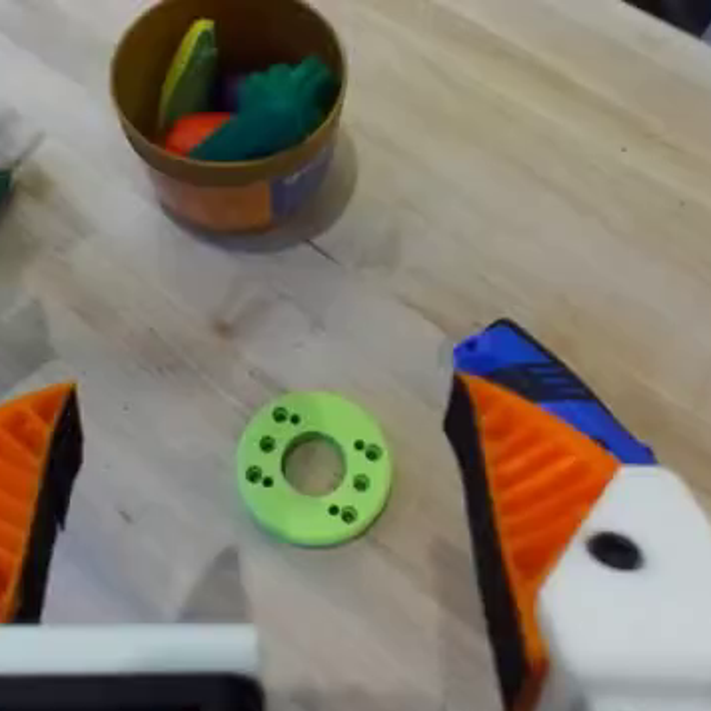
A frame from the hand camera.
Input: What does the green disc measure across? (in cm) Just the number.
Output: 8.8
